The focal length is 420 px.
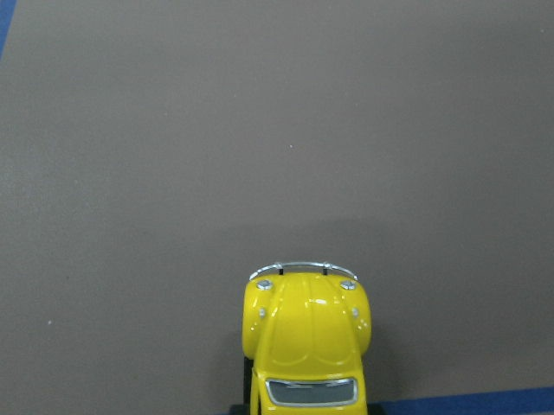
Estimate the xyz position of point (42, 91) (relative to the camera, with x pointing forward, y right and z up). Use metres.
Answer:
(0.248, -0.160, 0.068)

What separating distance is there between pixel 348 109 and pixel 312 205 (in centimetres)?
6.6

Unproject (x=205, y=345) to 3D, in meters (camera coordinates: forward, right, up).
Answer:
(0.192, -0.049, -0.063)

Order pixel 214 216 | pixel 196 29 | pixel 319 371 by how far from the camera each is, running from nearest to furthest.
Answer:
pixel 319 371, pixel 214 216, pixel 196 29

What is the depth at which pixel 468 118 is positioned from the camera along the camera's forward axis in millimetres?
248

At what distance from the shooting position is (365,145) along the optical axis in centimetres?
23.9

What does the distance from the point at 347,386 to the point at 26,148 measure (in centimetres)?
21.4

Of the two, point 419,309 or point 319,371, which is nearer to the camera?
point 319,371

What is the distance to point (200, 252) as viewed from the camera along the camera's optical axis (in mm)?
210

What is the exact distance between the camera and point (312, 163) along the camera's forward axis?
23.3 cm

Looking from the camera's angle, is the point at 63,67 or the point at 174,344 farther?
the point at 63,67

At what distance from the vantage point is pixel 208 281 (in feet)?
0.671

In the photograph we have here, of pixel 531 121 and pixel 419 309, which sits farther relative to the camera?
pixel 531 121

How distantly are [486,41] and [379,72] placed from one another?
7.6 centimetres

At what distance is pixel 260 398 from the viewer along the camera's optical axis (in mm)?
135

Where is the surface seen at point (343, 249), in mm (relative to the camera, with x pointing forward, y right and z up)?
(213, 15, -21)

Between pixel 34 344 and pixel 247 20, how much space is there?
0.220m

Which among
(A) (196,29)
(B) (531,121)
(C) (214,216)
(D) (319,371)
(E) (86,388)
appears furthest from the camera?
(A) (196,29)

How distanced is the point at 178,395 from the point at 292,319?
7.9cm

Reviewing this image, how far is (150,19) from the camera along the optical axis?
27.4 centimetres

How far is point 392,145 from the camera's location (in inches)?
9.42

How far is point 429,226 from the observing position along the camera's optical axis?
21.9 centimetres

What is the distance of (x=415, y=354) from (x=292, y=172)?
0.362ft
